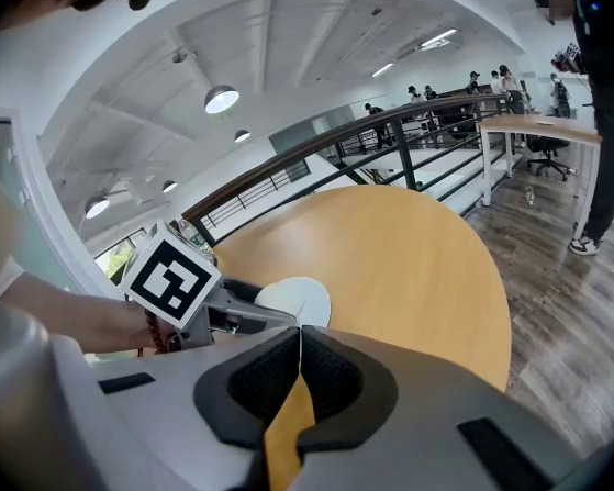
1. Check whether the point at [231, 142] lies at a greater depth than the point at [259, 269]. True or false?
True
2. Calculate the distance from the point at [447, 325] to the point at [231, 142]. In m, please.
6.854 meters
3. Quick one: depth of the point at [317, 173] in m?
4.801 meters
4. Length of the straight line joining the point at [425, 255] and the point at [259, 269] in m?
0.347 meters
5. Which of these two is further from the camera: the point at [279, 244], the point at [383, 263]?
The point at [279, 244]
